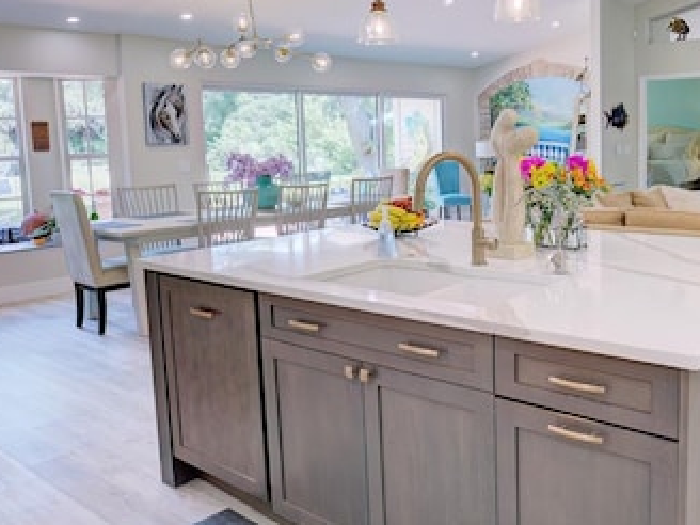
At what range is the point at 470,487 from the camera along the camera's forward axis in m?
1.73

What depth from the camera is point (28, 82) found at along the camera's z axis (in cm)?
657

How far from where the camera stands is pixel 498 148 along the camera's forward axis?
7.24ft

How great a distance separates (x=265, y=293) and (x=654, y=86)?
679 centimetres

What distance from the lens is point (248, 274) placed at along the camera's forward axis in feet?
7.53

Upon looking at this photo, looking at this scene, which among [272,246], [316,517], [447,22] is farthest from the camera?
[447,22]

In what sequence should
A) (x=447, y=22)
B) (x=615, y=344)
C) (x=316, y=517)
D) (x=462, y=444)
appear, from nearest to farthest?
(x=615, y=344) < (x=462, y=444) < (x=316, y=517) < (x=447, y=22)

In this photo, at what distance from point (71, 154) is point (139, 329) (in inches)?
101

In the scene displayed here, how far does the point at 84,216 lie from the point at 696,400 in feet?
14.3

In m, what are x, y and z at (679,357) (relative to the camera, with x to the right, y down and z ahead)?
(0.64, 0.19, 1.23)

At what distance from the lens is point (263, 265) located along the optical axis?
2427mm

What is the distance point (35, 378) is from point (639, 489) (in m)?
3.82

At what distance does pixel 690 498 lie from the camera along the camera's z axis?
4.36ft

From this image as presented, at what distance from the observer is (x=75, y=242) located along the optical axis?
16.6 ft

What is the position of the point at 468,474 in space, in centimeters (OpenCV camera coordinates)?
(31, 54, 172)

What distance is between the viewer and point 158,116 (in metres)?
7.06

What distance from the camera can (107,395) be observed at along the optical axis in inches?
157

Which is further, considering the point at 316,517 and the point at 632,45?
the point at 632,45

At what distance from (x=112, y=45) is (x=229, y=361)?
5.23m

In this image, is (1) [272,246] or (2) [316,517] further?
(1) [272,246]

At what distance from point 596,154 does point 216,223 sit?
13.2 feet

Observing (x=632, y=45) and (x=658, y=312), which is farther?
(x=632, y=45)

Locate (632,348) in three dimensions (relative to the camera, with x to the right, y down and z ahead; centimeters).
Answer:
(58, 18, 131)
